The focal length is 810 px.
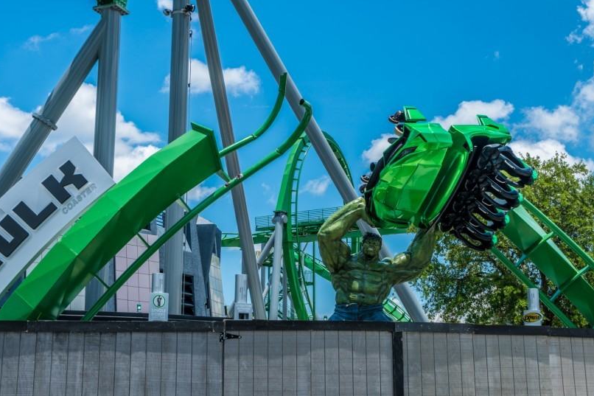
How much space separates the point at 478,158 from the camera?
10.2 meters

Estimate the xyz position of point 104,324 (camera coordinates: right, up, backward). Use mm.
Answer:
(-1805, -1180, -7549)

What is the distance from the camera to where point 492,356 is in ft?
26.6

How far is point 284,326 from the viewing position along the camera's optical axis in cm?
758

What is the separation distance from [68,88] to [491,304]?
15.2 m

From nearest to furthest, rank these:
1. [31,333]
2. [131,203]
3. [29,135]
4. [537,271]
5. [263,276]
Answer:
1. [31,333]
2. [131,203]
3. [29,135]
4. [537,271]
5. [263,276]

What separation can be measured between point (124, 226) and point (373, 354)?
3.55 metres

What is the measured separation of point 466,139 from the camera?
10068mm

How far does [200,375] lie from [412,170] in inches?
156

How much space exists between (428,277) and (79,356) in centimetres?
1984

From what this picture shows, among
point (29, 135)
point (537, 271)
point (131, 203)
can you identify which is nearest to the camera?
point (131, 203)

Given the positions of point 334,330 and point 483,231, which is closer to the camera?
point 334,330

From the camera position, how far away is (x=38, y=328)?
24.7ft

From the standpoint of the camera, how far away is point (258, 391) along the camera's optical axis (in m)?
7.45

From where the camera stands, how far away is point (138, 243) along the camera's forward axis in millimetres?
25243

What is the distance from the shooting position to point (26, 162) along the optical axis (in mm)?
14265

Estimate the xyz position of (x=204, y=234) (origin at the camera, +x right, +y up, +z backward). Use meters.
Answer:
(-3.74, -1.46, -32.59)

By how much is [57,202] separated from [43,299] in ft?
3.76

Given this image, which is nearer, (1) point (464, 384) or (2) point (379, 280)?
(1) point (464, 384)

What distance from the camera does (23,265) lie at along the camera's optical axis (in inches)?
359

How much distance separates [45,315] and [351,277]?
12.2 feet

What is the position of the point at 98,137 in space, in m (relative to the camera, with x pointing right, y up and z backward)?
(-3.46, 1.05, -13.95)

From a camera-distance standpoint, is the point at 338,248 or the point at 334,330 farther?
the point at 338,248
